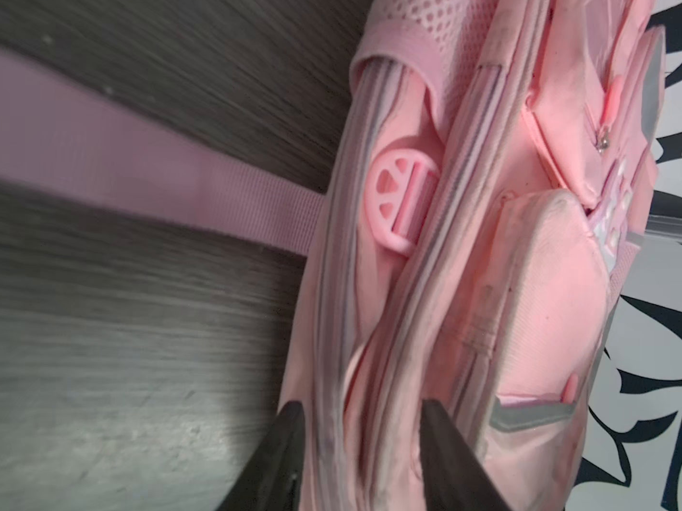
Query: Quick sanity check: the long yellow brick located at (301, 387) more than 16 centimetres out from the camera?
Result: I can't see the long yellow brick here.
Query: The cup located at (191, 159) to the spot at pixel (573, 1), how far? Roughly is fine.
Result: I can't spot any cup.
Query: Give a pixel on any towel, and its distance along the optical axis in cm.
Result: I'd need a view that shows the towel, and this one doesn't.
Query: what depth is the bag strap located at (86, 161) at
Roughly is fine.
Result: The bag strap located at (86, 161) sits about 9 centimetres away.
